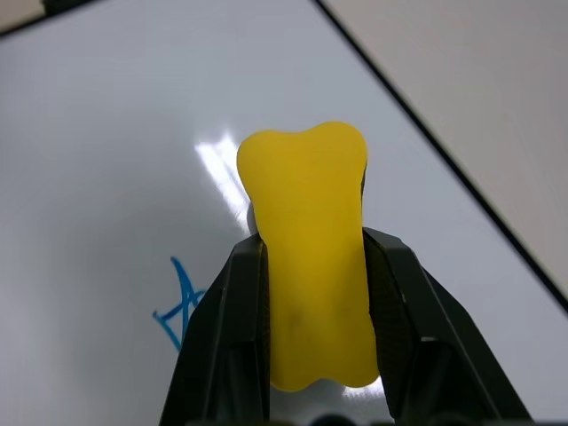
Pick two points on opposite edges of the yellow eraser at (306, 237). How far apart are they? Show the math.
True span ≈ 6.5 cm
Edges: (300, 132), (316, 380)
Span in the image = √((316 - 300)² + (380 - 132)²) = 249 px
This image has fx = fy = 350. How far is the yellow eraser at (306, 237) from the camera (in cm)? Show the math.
Distance from the camera = focal length · true span / span in the image = 350 · 6.5 / 249 = 9.1 cm
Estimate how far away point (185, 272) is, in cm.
12.2
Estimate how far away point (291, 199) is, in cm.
9.3
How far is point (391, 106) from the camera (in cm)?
14.4
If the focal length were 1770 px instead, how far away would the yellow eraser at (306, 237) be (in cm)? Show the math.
Distance from the camera = focal length · true span / span in the image = 1770 · 6.5 / 249 = 46.2 cm
